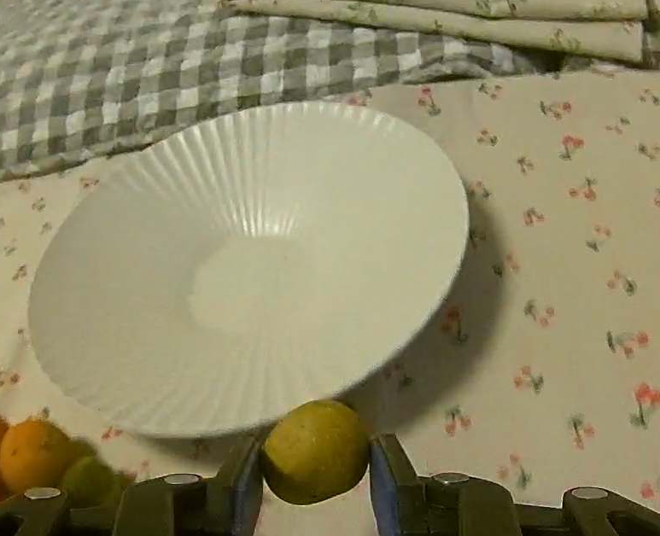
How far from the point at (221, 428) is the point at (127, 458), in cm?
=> Roughly 7.6 centimetres
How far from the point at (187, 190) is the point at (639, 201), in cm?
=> Roughly 24.1 centimetres
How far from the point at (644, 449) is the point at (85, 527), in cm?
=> Roughly 19.9 centimetres
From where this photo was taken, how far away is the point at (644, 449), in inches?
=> Roughly 8.2 inches
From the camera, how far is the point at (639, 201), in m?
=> Roughly 0.282 metres
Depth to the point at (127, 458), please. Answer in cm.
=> Roughly 26.3 centimetres
